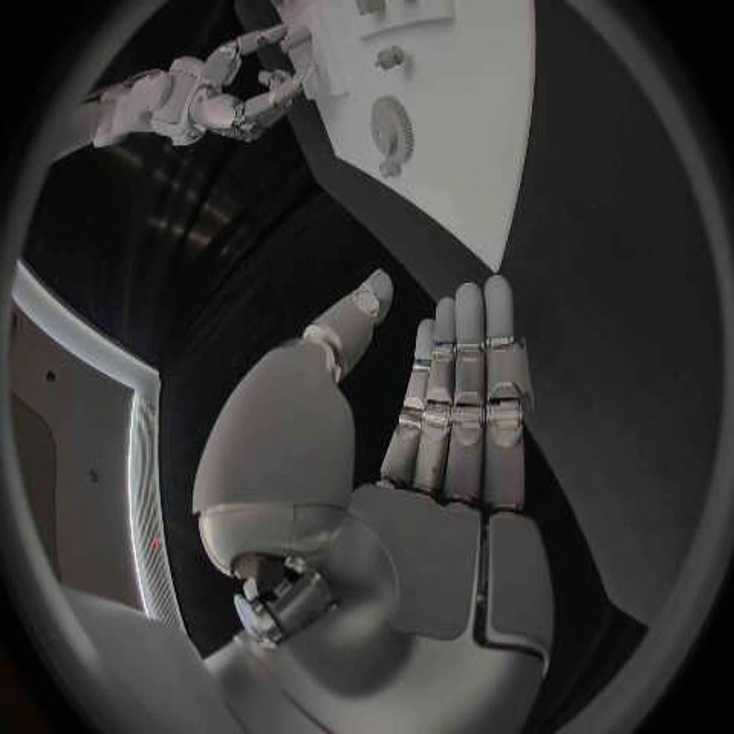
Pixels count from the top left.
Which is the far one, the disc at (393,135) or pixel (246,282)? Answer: pixel (246,282)
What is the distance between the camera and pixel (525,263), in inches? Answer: 5.2 in
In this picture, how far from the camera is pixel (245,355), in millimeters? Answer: 1035 mm
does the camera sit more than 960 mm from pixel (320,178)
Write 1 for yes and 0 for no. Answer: 0
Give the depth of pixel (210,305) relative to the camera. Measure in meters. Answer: 1.186 m
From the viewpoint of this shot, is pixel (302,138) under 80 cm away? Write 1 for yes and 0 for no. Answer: 1
